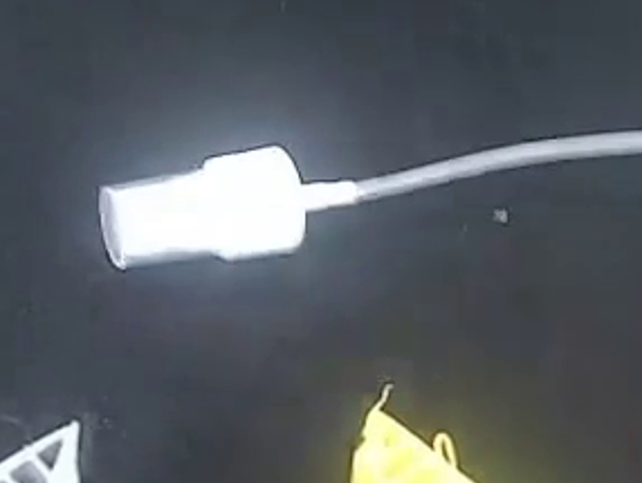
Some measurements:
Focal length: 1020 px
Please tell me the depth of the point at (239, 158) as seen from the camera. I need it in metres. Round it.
About 0.26 metres
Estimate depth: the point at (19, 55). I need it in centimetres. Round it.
About 25 centimetres
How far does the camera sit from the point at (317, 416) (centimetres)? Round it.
About 23 centimetres
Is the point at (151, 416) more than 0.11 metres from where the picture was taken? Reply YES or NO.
YES
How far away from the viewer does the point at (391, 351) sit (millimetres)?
About 248 millimetres
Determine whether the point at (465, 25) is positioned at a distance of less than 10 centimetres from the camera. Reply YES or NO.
NO
